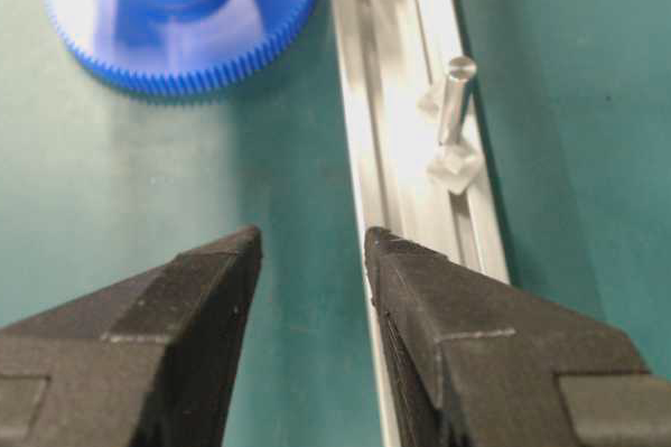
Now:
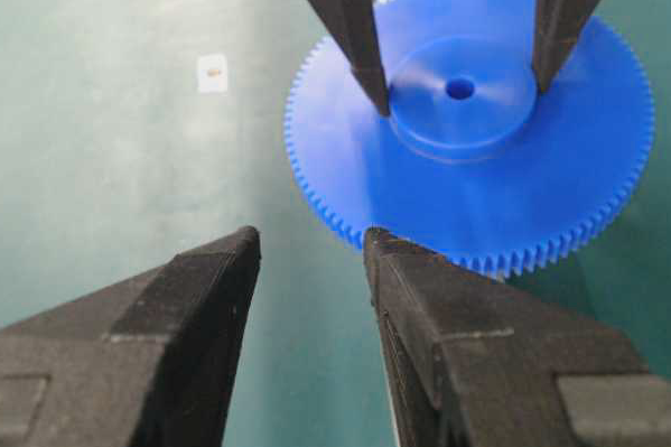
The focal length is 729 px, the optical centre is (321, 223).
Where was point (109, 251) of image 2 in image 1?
[75, 188]
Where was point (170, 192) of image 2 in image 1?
[141, 123]
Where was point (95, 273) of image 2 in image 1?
[61, 213]
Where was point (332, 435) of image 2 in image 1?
[314, 395]
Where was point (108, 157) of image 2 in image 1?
[71, 80]
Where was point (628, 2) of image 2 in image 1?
out of view
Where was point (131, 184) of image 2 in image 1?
[98, 112]
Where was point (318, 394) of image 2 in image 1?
[301, 352]
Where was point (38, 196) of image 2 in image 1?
out of view
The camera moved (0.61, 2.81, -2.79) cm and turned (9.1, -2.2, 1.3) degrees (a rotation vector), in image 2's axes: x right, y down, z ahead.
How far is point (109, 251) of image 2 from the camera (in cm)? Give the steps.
In image 1: (75, 188)
Lens distortion: small
With the camera's turn undone = (75, 188) rotated by (-9.1, 2.2, -1.3) degrees = (105, 309)
Parallax in y = 309 − 251 = 58 px
Pixels from centre = 309 − 223 = 86 px
Depth = (focal length × move down − pixels from centre × move ahead) / parallax = (729 × 2.81 − 86 × (-2.79)) / 58 = (2048.49 − (-239.94)) / 58 = 2288.43 / 58 = 39.5 cm
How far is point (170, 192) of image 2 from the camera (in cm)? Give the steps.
In image 1: (141, 123)
Lens distortion: small
With the camera's turn undone = (141, 123) rotated by (-9.1, 2.2, -1.3) degrees = (171, 243)
Parallax in y = 243 − 192 = 51 px
Pixels from centre = 243 − 223 = 20 px
Depth = (focal length × move down − pixels from centre × move ahead) / parallax = (729 × 2.81 − 20 × (-2.79)) / 51 = (2048.49 − (-55.8)) / 51 = 2104.29 / 51 = 41.3 cm
